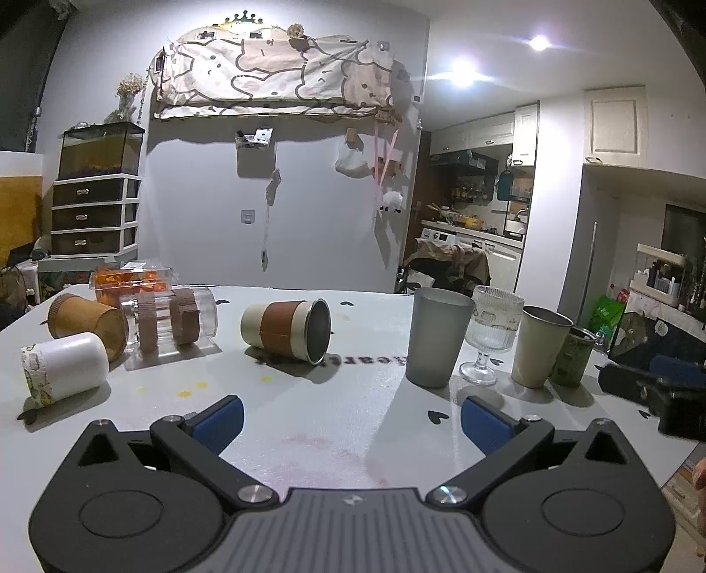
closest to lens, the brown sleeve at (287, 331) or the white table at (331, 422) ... the white table
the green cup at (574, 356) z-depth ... 16.2 inches
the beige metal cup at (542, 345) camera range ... 15.4 inches
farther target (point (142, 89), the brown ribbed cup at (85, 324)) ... point (142, 89)
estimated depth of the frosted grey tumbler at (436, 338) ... 14.8 inches
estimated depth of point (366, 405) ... 13.6 inches
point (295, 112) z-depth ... 41.9 inches
